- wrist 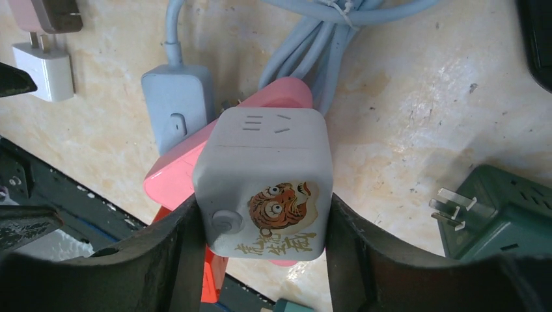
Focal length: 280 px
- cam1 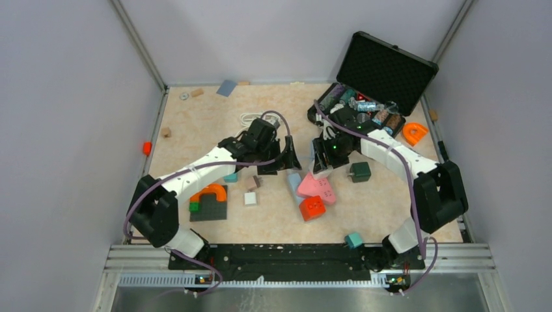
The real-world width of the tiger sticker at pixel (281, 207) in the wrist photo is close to 26 millimeters.
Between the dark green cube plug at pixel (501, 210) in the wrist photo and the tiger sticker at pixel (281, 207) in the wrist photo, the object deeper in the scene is the dark green cube plug.
